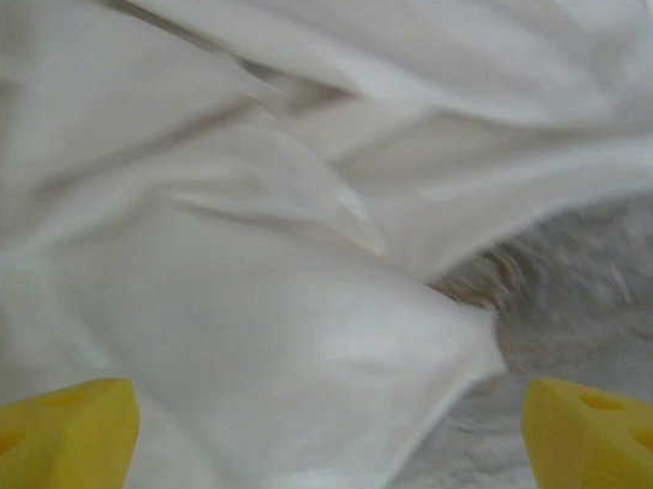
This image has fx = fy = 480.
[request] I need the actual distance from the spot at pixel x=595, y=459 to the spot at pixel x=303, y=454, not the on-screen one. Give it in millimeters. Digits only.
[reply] 147
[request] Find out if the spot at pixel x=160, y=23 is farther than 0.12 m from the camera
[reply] Yes.
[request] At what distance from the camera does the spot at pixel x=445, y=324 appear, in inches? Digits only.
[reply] 8.8
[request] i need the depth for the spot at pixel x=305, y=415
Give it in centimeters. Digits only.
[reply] 20.0
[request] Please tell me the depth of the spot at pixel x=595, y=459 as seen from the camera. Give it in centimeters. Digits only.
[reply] 7.2
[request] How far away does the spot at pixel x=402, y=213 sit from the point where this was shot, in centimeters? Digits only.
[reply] 23.6
